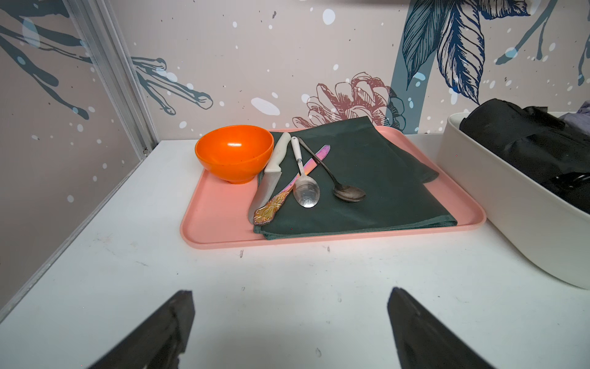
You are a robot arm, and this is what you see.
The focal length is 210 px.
lens-to-black umbrella near (523, 140) distance (metres): 0.230
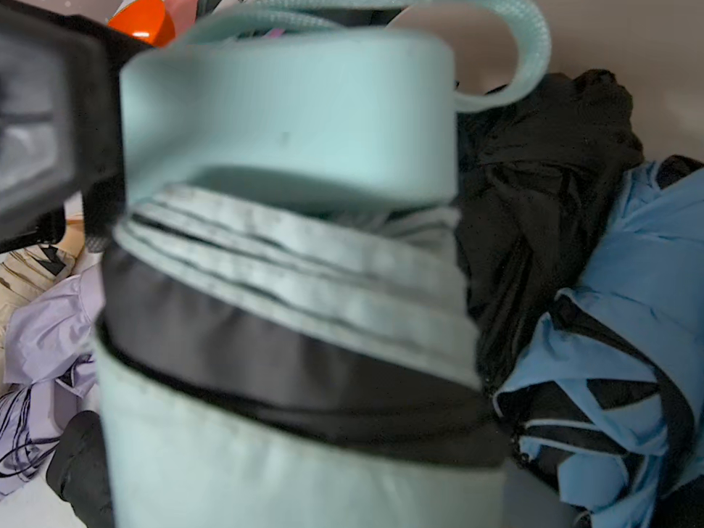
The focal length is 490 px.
lens-to-spot at pixel (170, 246) distance (metres): 0.060
